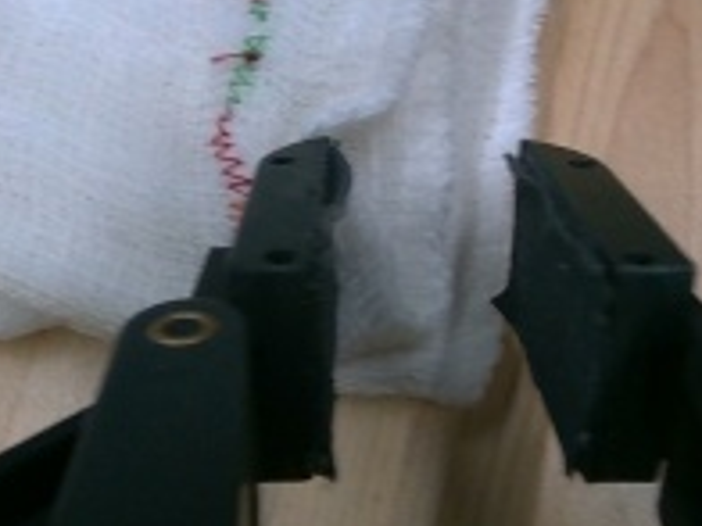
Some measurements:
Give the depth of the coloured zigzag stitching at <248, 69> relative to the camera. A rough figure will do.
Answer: 10 centimeters
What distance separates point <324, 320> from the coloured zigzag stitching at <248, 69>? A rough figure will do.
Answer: 4 centimeters
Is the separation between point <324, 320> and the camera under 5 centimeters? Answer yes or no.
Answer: no
